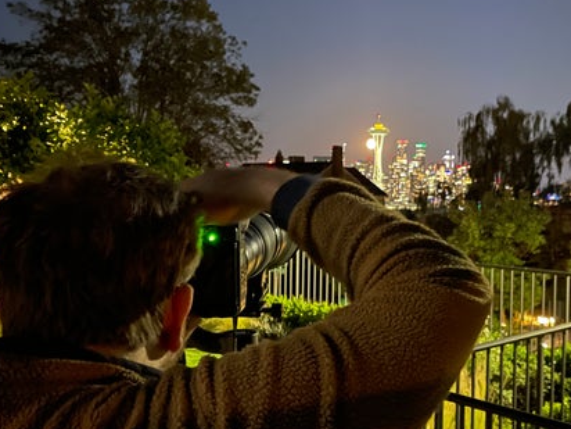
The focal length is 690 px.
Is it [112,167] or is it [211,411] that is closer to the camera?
[211,411]

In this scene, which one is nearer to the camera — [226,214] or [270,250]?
[226,214]

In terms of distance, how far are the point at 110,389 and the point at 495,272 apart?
771 cm

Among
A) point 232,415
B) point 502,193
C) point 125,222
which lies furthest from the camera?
point 502,193

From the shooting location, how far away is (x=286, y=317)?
321 inches

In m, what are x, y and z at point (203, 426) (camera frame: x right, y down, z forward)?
(-0.09, 0.23, 0.77)

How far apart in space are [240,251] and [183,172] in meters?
8.69

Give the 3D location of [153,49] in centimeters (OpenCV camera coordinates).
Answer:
(-473, -594, 2570)

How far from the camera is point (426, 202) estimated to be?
37.9 metres

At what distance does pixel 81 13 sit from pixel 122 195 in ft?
87.6

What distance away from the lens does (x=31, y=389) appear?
2.71 ft

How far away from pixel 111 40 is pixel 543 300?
21.8m

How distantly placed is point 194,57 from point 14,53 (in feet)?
20.7

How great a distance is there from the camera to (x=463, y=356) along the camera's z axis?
78 cm

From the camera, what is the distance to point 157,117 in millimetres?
10878

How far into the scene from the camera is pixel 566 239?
104 ft

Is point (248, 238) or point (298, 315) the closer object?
point (248, 238)

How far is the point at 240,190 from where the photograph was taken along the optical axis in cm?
103

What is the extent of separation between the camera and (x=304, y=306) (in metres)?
8.39

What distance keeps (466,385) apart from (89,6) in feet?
78.1

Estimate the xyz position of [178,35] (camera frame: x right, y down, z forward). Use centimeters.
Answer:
(-391, -657, 2614)

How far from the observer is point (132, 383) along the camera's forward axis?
2.86 ft

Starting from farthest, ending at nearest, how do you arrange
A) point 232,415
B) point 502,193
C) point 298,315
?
point 502,193
point 298,315
point 232,415
